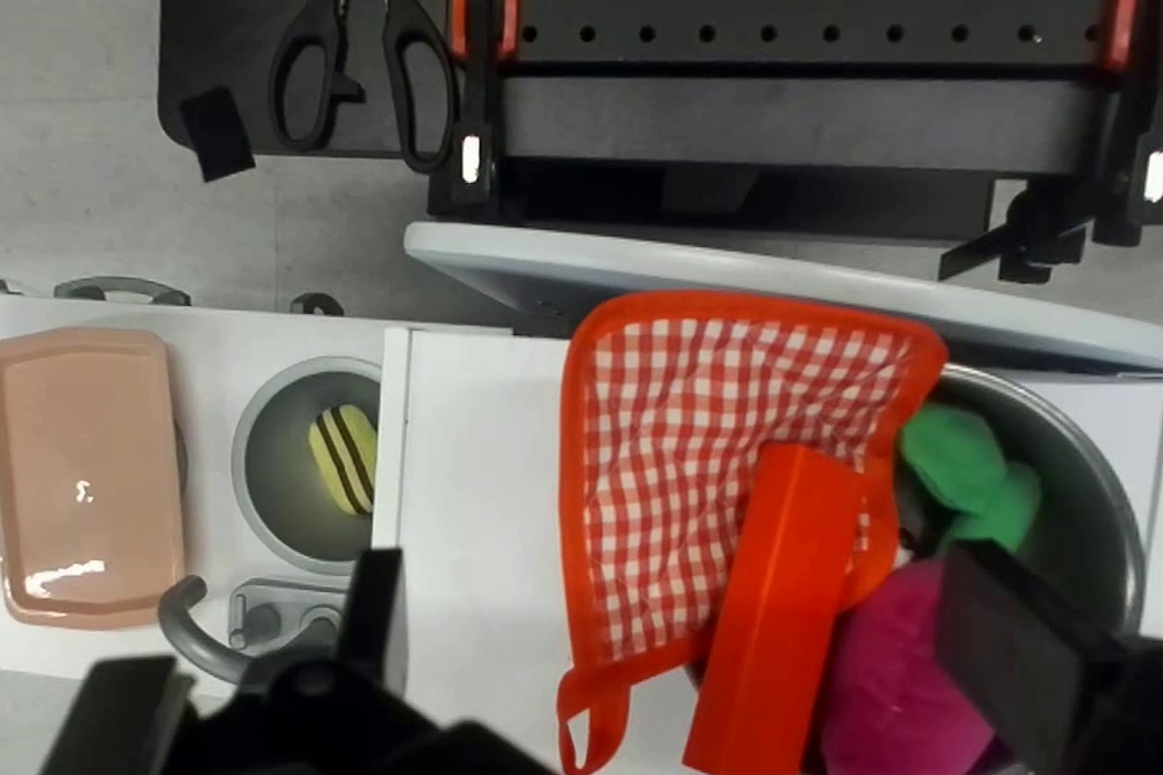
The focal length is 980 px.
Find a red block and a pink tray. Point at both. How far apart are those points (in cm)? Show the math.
Red block: pixel (776, 613), depth: about 26.3 cm
Pink tray: pixel (87, 493), depth: about 75.1 cm
Gap across the image: about 39.0 cm
Depth gap = 75.1 - 26.3 = 48.8 cm
Distance = sqrt(gap across the image^2 + depth gap^2) = sqrt(39.0^2 + 48.8^2) = 62.5 cm
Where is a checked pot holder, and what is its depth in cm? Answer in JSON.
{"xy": [675, 467], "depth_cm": 27.1}
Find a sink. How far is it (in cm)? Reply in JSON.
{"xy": [270, 484], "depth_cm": 75.9}
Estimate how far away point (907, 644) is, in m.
0.251
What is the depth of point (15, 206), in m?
1.256
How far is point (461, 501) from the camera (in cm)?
34.3
